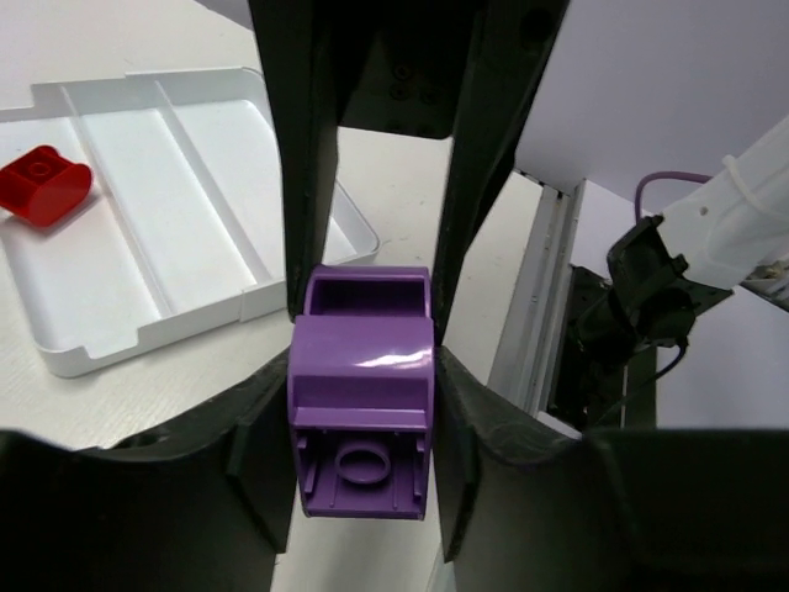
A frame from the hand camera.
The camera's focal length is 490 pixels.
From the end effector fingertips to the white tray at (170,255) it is 30.7 cm.
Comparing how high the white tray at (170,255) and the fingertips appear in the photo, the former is higher.
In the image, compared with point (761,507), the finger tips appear higher.
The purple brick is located 3.4 cm from the end effector's fingertips.
